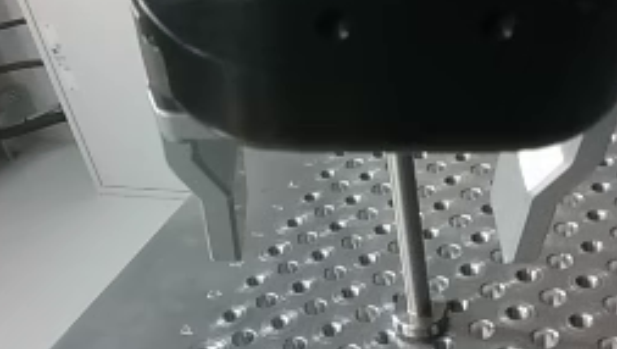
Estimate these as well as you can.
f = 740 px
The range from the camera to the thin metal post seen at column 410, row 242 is 9.1in.
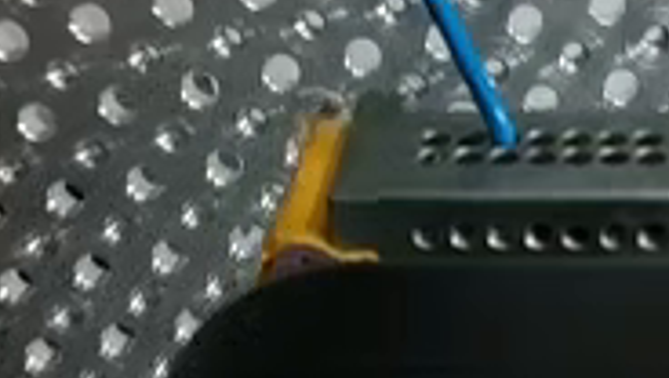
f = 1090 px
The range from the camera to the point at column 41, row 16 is 10.7in.
